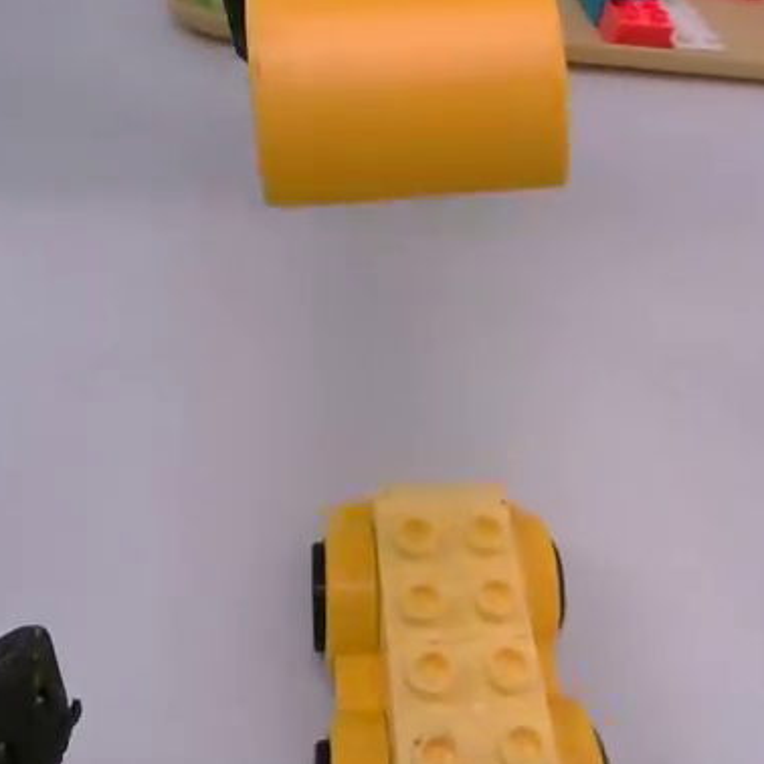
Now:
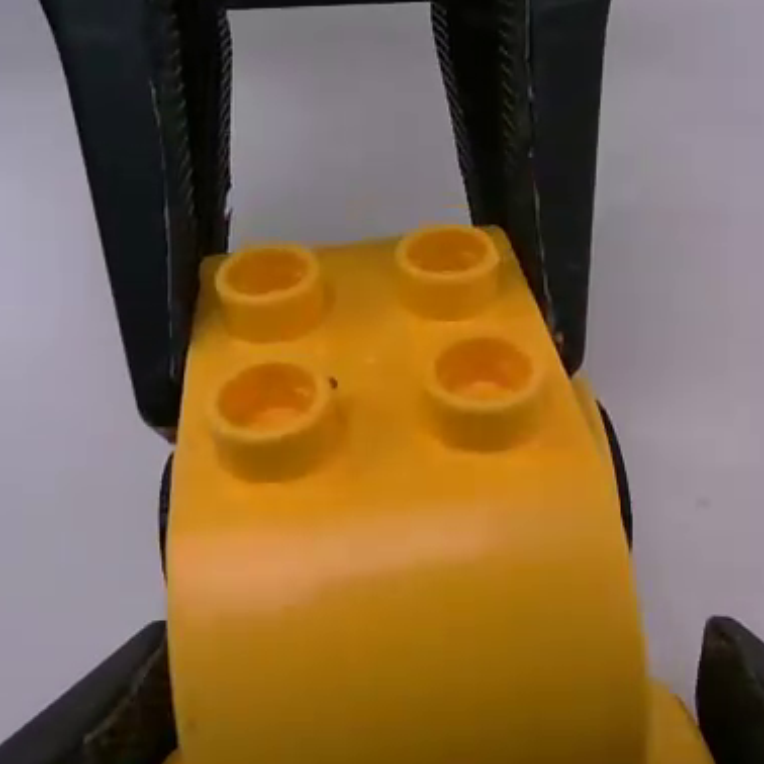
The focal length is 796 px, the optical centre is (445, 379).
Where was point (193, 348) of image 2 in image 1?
moved
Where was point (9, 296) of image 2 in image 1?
[151, 415]
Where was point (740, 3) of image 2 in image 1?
[659, 211]
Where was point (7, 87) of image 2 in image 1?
[112, 222]
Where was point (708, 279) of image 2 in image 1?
[622, 446]
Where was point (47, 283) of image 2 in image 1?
[178, 408]
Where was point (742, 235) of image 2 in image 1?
[646, 413]
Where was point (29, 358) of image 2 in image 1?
[176, 467]
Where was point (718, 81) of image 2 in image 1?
[639, 283]
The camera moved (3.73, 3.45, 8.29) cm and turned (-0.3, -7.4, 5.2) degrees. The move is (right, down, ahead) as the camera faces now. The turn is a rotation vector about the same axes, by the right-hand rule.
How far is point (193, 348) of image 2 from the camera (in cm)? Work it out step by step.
Match in image 1: it moved, so can't triangulate
Estimated depth ~ 7.6 cm
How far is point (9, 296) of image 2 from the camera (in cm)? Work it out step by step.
Match in image 1: (151, 415)
Lens distortion: small
Without the rotation = (151, 415) rotated by (0.3, 7.4, -5.2) degrees = (267, 430)
Parallax in x = 267 - 9 = 258 px
Pixels from centre = 267 - 445 = -178 px
Depth = (focal length * move right - pixels from centre * move ahead) / parallax = (796 * 3.73 - (-178) * 8.29) / 258 = (2969.08 - (-1475.62)) / 258 = 4444.7 / 258 = 17.2 cm
